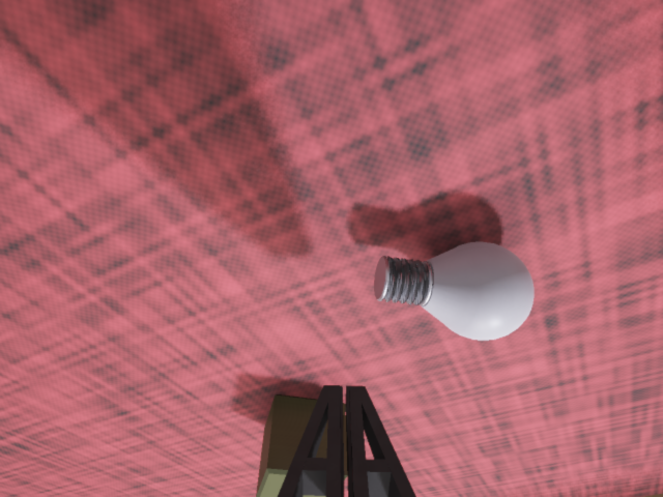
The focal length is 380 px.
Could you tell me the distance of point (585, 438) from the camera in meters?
0.219

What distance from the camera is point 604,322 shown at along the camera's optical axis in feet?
0.496

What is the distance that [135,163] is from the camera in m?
0.104

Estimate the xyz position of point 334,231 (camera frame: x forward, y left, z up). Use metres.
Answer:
(0.120, -0.001, 0.005)

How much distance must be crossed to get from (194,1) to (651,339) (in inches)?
7.94

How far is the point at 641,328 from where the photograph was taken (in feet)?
0.505

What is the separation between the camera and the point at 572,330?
0.154 metres

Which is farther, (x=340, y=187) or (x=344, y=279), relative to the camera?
(x=344, y=279)

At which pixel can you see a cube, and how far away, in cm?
[287, 440], 16.7 cm

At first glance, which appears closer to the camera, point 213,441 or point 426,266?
point 426,266

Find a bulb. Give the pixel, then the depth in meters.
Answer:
(462, 288), 0.105 meters

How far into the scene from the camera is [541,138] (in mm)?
101

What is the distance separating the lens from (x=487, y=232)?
0.121 meters

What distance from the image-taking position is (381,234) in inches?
4.77

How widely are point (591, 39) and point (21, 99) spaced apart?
0.135 metres

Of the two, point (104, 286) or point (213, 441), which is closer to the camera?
point (104, 286)

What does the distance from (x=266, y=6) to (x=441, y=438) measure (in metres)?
0.223

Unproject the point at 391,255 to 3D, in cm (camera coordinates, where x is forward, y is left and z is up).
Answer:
(12.7, -2.0, -0.2)

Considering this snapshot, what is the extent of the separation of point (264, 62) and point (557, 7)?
0.214 feet
